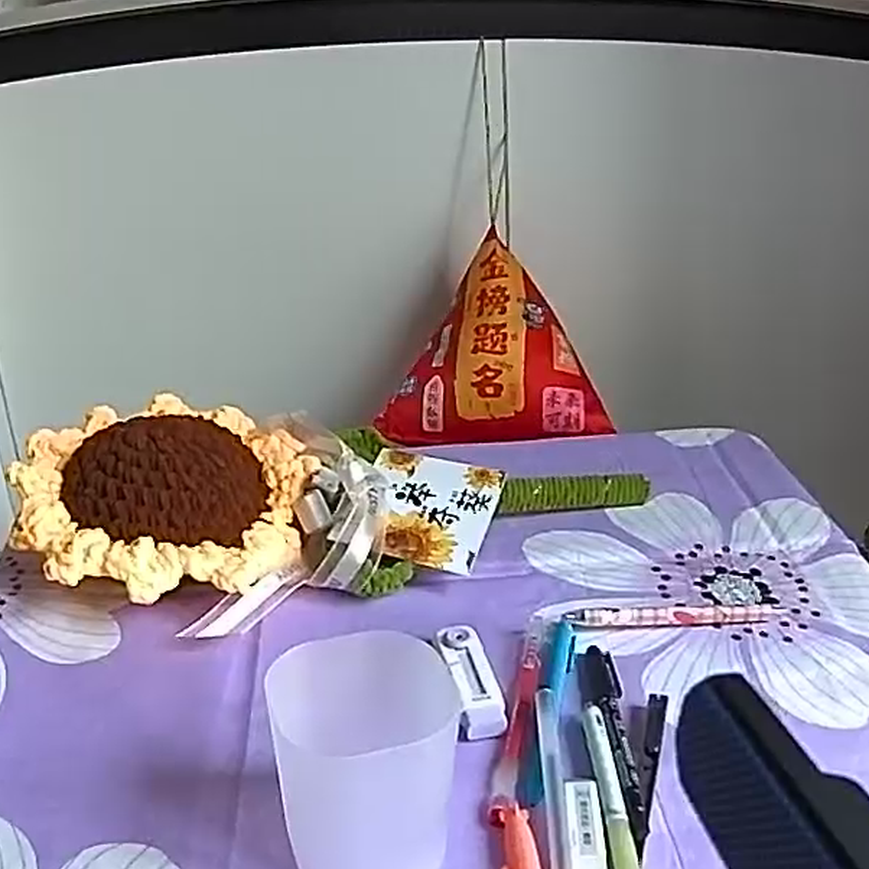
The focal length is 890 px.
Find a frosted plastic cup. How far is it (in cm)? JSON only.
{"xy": [361, 765], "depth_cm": 29.7}
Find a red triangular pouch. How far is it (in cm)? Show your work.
Position in the image: (495, 354)
Endpoints: (436, 331), (607, 431)
Size in the image = sqrt((607 - 436)**2 + (431 - 331)**2) = 198 px
Actual size ~ 17.6 cm
Distance = focal length * actual size / size in the image = 890 * 17.6 / 198 = 79.1 cm
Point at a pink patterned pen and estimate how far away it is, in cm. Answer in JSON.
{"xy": [676, 617], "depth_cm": 47.9}
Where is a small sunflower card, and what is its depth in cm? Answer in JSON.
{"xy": [445, 516], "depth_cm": 55.9}
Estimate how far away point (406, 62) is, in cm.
76.0
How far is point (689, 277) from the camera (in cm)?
85.3
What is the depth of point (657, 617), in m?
0.480
